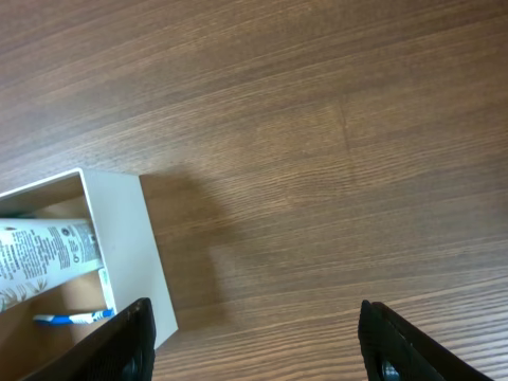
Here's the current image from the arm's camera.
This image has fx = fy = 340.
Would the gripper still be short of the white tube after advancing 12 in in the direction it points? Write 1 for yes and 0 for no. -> 0
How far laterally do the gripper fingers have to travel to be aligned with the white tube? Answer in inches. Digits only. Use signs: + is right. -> -7.3
